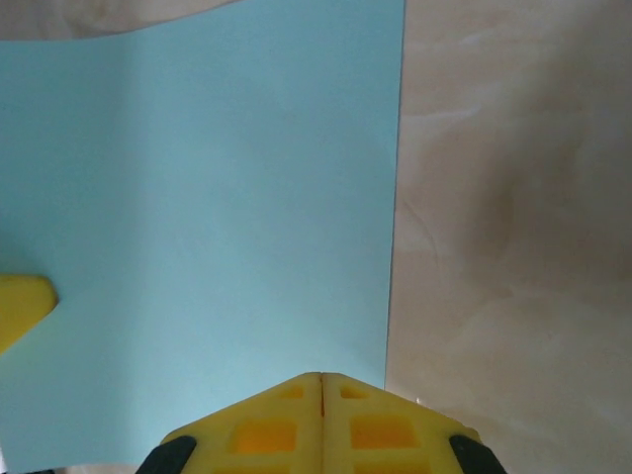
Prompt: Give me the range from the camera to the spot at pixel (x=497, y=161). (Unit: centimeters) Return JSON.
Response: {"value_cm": 7.2}

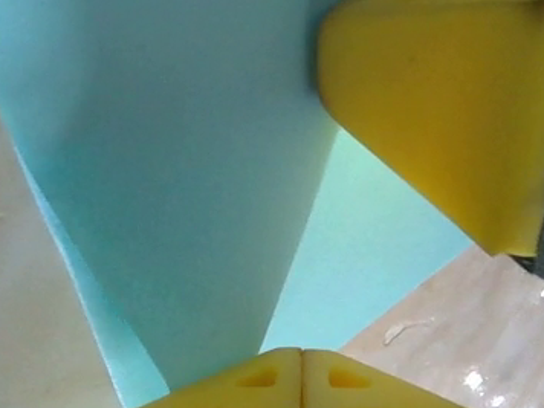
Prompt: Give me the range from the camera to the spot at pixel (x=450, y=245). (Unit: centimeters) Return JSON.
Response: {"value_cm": 13.6}

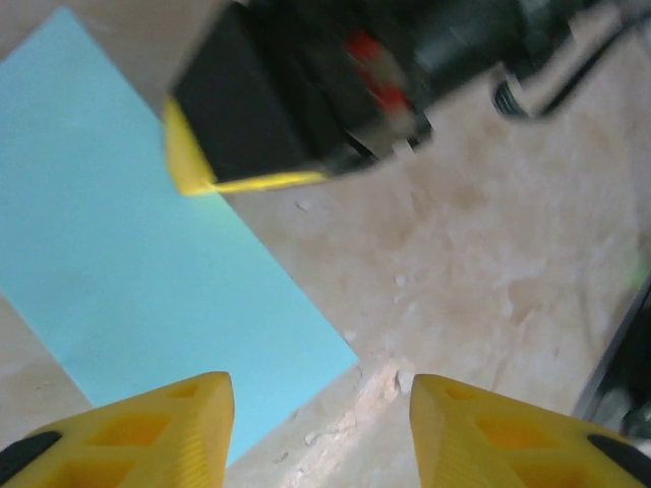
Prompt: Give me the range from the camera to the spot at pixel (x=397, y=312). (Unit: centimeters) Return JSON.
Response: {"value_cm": 23.6}

